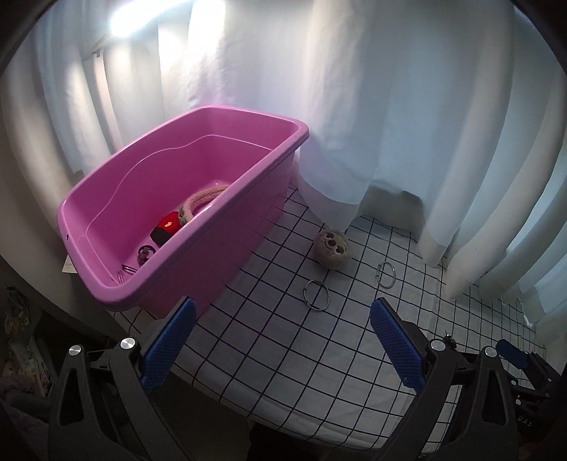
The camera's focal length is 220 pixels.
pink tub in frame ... 1
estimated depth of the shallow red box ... shallow red box not visible
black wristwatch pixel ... black wristwatch not found
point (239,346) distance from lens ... 0.280 meters
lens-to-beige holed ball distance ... 0.345 meters
